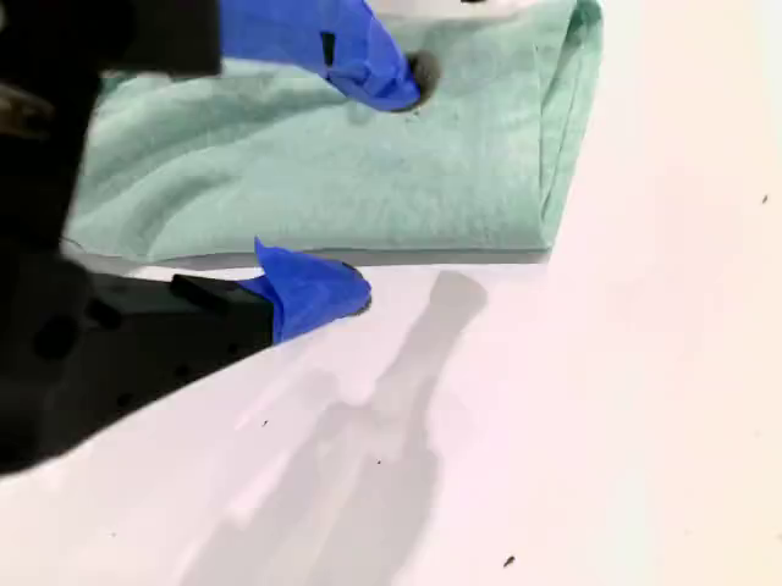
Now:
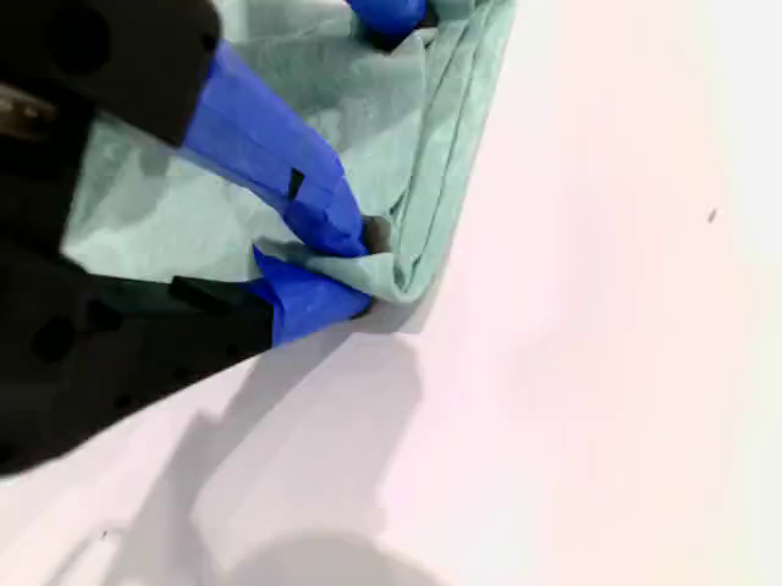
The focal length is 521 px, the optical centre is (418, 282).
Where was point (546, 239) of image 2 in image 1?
[637, 217]
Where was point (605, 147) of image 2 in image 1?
[682, 159]
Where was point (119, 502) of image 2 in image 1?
[221, 426]
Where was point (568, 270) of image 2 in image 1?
[654, 238]
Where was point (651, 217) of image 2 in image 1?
[717, 205]
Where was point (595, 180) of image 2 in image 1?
[675, 179]
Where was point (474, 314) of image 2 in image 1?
[576, 269]
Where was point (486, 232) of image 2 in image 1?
[588, 212]
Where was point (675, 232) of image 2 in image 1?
[734, 214]
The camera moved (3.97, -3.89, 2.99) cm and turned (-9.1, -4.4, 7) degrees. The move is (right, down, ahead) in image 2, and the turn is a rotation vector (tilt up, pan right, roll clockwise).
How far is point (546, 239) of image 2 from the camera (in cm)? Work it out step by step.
Match in image 1: (637, 217)
Lens distortion: small
Without the rotation = (637, 217) rotated by (9.1, 4.4, -7) degrees = (680, 95)
Parallax in y = 95 - 239 = -144 px
Pixels from centre = 95 - 282 = -187 px
Depth = (focal length * move down - pixels from centre * move ahead) / parallax = (521 * (-3.89) - (-187) * 2.99) / (-144) = (-2026.69 - (-559.13)) / (-144) = -1467.56 / (-144) = 10.2 cm
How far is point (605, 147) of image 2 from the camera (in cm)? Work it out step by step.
Match in image 1: (682, 159)
Lens distortion: too large to triangulate
Depth by eye: about 9.9 cm
